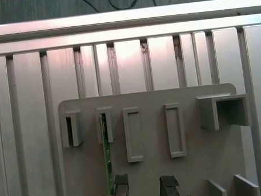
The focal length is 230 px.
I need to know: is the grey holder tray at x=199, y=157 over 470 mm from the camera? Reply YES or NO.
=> NO
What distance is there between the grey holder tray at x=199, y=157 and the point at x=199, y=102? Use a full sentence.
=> The direct distance between the grey holder tray at x=199, y=157 and the point at x=199, y=102 works out to 63 mm.
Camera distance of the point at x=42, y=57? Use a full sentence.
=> The point at x=42, y=57 sits 270 mm from the camera.
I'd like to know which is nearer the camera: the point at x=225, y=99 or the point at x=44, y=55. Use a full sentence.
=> Between the point at x=44, y=55 and the point at x=225, y=99, the nearer to the camera turns out to be the point at x=225, y=99.
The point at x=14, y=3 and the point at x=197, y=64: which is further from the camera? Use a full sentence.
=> Comparing the point at x=14, y=3 with the point at x=197, y=64, the object at greater depth is the point at x=14, y=3.
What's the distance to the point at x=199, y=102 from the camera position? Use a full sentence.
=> The point at x=199, y=102 appears at a camera distance of 256 mm.
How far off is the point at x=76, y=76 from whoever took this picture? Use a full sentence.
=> The point at x=76, y=76 lies at roughly 266 mm from the camera.
